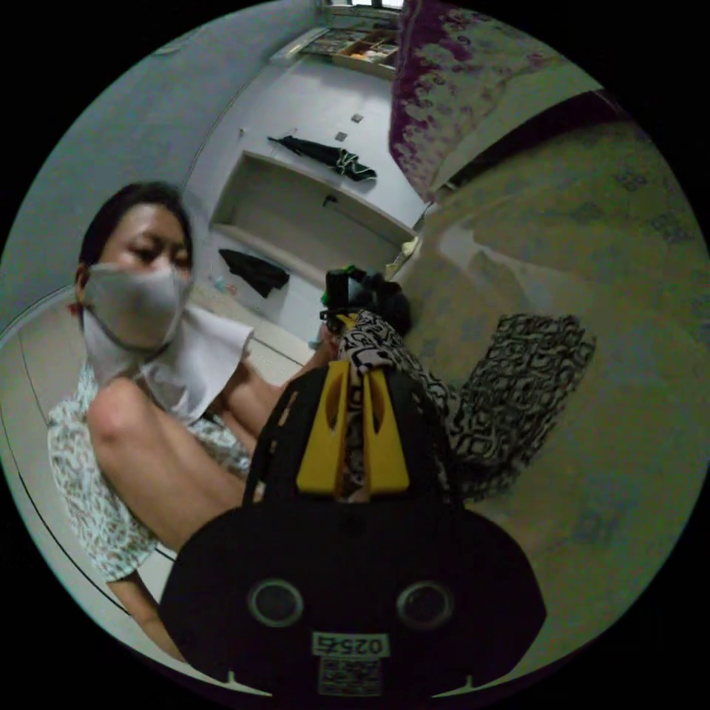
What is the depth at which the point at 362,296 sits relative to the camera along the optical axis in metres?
0.808

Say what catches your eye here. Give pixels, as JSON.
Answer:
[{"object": "bed", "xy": [629, 414]}]
